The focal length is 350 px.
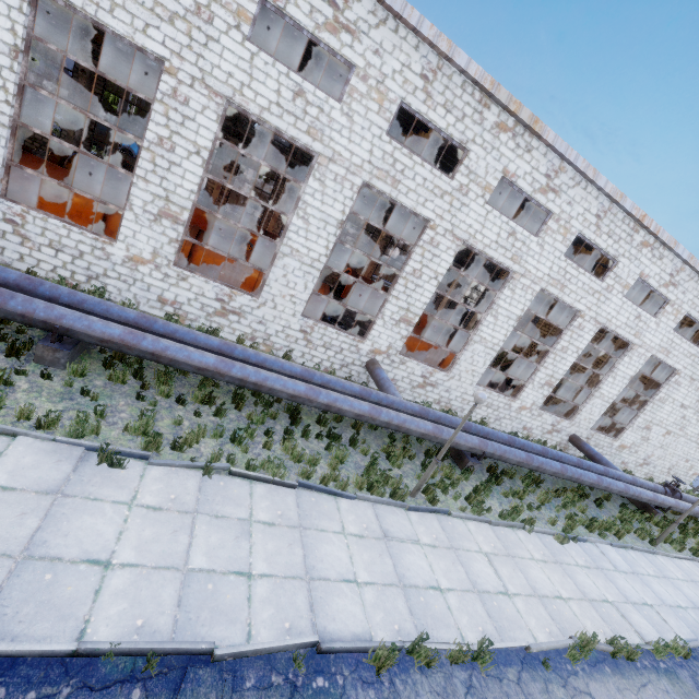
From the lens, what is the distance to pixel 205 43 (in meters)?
9.18

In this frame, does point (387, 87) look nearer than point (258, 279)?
Yes

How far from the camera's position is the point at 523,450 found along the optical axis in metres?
14.0

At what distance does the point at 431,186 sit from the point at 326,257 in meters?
4.41

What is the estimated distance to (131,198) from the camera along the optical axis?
33.6 ft

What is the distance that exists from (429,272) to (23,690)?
13456 mm

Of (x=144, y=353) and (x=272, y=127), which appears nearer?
(x=144, y=353)

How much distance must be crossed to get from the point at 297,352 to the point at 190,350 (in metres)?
5.63

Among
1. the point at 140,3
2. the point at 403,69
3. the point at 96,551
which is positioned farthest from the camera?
the point at 403,69

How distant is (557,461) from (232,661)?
48.0 ft

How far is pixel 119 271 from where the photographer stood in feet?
36.0

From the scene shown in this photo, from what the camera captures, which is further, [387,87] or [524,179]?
[524,179]

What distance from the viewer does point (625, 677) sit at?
7363 mm

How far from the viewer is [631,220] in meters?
14.6

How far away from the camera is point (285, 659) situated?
4809 millimetres

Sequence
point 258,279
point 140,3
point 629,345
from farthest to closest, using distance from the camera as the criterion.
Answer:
point 629,345 > point 258,279 > point 140,3

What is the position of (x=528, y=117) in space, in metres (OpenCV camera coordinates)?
(5.94, -7.72, 11.63)

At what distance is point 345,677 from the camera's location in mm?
4949

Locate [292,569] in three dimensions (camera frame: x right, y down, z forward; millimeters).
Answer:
(-986, 3786, 6012)

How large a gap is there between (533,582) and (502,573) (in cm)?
100

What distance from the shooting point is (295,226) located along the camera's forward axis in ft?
38.2

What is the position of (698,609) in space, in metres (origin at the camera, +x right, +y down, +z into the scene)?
(11.33, 8.45, 11.34)

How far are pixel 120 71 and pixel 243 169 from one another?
41.6 feet
